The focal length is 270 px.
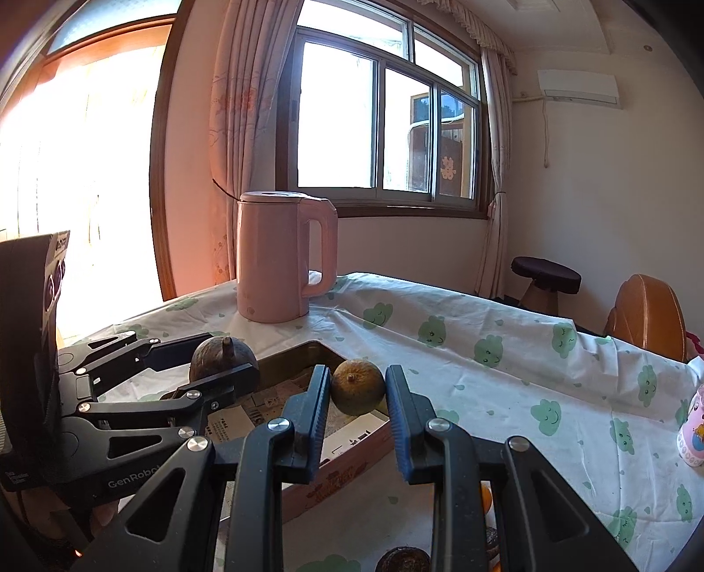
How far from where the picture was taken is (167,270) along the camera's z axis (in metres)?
0.91

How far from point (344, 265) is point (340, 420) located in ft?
3.94

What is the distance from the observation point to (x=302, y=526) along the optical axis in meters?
0.15

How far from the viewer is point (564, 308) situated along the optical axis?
6.137ft

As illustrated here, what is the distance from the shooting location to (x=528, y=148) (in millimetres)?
1765

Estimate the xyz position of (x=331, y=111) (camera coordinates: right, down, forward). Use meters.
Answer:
(-0.125, -0.994, 1.142)

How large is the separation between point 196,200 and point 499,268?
87.88 inches

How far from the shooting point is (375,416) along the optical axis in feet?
0.86

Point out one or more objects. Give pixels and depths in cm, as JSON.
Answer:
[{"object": "smaller yellow-green fruit", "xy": [357, 392], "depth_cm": 10.8}]

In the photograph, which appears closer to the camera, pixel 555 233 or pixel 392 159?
pixel 392 159

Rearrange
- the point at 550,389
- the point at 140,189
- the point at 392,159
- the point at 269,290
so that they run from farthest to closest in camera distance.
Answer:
the point at 392,159
the point at 140,189
the point at 269,290
the point at 550,389

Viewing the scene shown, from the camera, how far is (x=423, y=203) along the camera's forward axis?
1678 mm

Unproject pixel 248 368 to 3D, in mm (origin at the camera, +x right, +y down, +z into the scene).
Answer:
(-62, 38, 146)

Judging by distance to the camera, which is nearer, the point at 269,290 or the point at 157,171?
the point at 269,290

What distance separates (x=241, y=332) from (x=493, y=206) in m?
2.23

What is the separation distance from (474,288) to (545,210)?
39.45 inches

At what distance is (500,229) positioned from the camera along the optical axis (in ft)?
6.49

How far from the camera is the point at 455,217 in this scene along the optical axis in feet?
5.98
